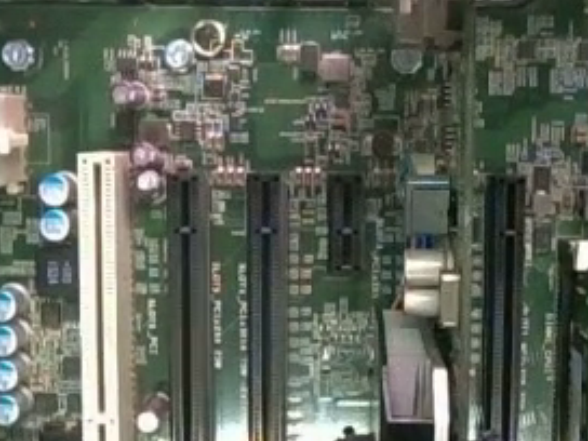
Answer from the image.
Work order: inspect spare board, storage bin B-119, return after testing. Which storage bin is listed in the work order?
The storage bin listed is B-119.
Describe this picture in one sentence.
It is a close view of a computer circuit board with several long upright expansion slots, round capacitors and many tiny electronic parts.
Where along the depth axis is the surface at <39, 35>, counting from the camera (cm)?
~22.5 cm
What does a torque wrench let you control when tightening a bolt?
How much turning force is applied
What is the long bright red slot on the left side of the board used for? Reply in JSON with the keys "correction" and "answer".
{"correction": "The long slot on the left is off-white, not red.", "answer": "It looks like an expansion slot for plugging in a card."}
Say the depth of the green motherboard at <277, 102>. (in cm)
~22.2 cm
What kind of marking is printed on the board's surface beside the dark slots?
Small white printed lettering
